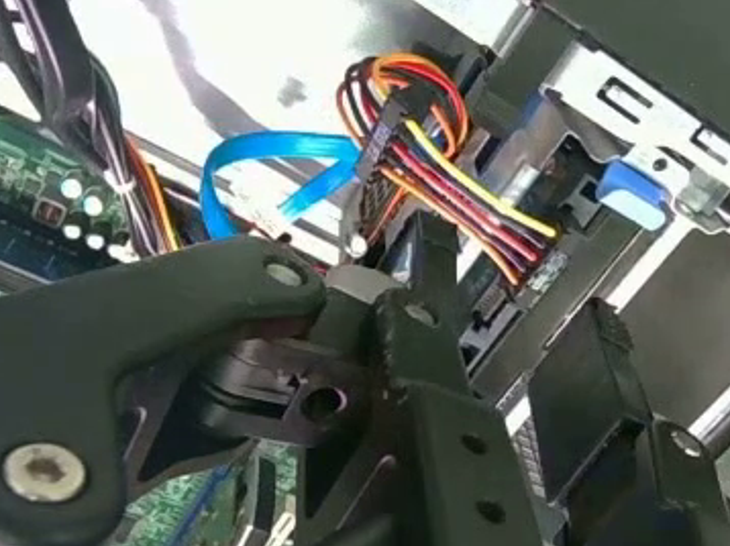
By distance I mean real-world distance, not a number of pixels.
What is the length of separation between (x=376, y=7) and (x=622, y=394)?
0.23 m

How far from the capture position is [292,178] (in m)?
0.35

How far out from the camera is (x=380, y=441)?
10.1cm

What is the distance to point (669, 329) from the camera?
0.27m

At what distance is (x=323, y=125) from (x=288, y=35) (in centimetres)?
3.8

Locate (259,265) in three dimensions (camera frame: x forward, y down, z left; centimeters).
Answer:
(11.8, -0.1, 1.5)

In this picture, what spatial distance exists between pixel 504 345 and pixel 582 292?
25 mm

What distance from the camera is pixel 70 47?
0.680 ft

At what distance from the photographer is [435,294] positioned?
0.422 feet

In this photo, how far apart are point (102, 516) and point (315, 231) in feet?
0.95

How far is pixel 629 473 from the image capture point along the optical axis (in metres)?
0.11

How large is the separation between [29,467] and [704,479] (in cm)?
8.9

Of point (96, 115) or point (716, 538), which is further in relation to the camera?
point (96, 115)

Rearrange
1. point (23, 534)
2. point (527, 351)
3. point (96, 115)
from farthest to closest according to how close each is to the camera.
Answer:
point (96, 115) → point (527, 351) → point (23, 534)

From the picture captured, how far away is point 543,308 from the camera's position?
20.9 cm

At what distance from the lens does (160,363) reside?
9.1 centimetres

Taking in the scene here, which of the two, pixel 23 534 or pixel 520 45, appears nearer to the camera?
pixel 23 534

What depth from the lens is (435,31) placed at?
0.33 m

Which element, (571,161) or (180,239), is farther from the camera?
(180,239)

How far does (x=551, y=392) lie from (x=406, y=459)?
66 mm

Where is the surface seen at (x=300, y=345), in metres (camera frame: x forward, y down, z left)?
(0.115, 0.010, 0.009)

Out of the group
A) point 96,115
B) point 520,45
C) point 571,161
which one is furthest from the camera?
point 96,115

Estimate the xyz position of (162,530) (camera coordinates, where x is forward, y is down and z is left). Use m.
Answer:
(0.436, 0.139, 0.108)
